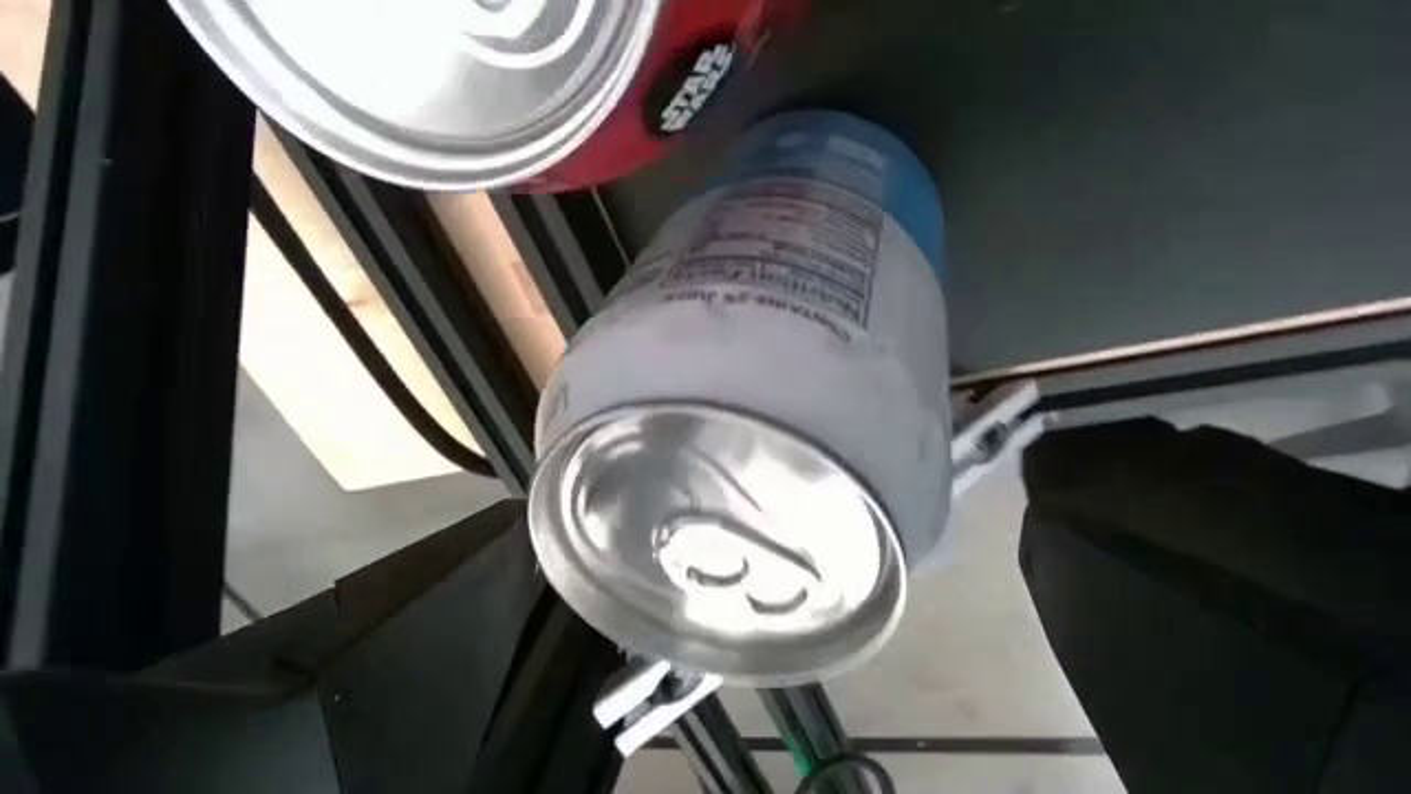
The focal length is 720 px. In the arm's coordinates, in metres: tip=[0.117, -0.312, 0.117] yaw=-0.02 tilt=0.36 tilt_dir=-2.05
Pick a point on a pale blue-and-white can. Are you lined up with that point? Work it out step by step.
Pale blue-and-white can: pixel (759, 420)
Going straight down, the gripper lands at: (778, 528)
Gap right in the picture ≈ -0.003 m
Gap up in the picture ≈ 0.024 m
Picture right, in the arm's axes = (cos(yaw), sin(yaw)) = (cos(-0.02), sin(-0.02)) = (1.000, -0.020)
Picture up, in the arm's axes = (-sin(yaw), cos(yaw)) = (0.020, 1.000)
Move = gap right * picture right + gap up * picture up = -0.003 * (1.000, -0.020) + 0.024 * (0.020, 1.000) = (-0.003, 0.024) m
Target = tip + move = (0.117, -0.312) + (-0.003, 0.024) = (0.114, -0.288) m
Distance to move = sqrt((-0.003)^2 + 0.024^2) = 0.024 m
Lined up (within 0.02 m)? 0.024 >= 0.02, so no
